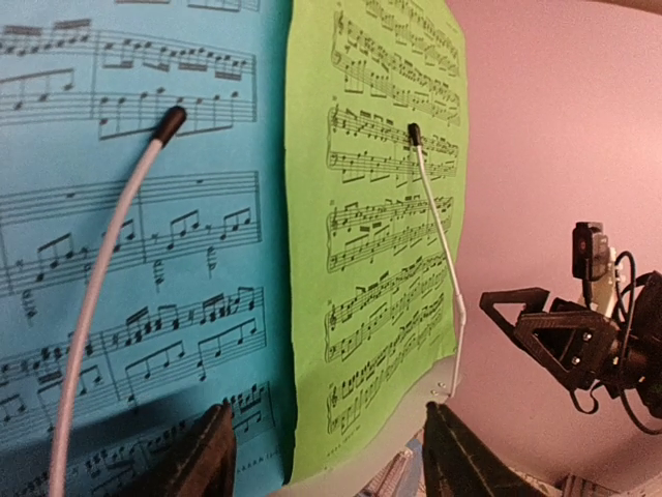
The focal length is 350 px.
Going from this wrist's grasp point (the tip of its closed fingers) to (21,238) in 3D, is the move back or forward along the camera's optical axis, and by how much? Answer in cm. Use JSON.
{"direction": "back", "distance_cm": 3.4}

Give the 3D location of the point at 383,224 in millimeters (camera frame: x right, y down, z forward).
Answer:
(28, -10, 175)

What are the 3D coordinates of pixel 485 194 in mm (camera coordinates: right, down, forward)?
(298, -94, 618)

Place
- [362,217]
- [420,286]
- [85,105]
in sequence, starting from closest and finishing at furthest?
[85,105]
[362,217]
[420,286]

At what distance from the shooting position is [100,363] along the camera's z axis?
0.080 meters

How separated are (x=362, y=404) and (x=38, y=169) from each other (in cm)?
17.7

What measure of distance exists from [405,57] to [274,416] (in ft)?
0.628

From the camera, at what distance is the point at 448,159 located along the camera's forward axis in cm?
24.0

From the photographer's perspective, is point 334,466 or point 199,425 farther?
point 334,466

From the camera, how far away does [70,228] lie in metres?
0.070

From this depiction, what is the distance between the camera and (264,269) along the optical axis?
120 millimetres

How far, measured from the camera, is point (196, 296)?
0.102m

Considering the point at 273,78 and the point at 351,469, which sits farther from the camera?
the point at 351,469

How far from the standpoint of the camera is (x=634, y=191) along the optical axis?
1.439 feet

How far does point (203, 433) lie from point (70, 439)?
0.044m

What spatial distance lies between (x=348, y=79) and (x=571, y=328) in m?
0.248

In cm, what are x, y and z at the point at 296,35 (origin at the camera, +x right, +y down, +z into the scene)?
(-1.1, -7.2, 10.8)

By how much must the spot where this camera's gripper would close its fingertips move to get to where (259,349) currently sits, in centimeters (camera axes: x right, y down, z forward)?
(-2.5, -1.3, 3.0)

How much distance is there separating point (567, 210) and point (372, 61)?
0.552 metres

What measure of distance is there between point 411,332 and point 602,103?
1.844 ft

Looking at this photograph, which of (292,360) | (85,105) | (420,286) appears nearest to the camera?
(85,105)

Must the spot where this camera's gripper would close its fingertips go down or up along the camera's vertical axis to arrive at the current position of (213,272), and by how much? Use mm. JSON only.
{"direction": "up", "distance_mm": 43}

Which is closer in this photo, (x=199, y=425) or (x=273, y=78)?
(x=199, y=425)

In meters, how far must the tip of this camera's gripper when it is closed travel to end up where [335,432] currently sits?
0.077

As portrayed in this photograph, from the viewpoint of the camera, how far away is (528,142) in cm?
55.0

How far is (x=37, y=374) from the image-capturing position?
0.065 meters

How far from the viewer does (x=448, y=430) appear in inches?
3.12
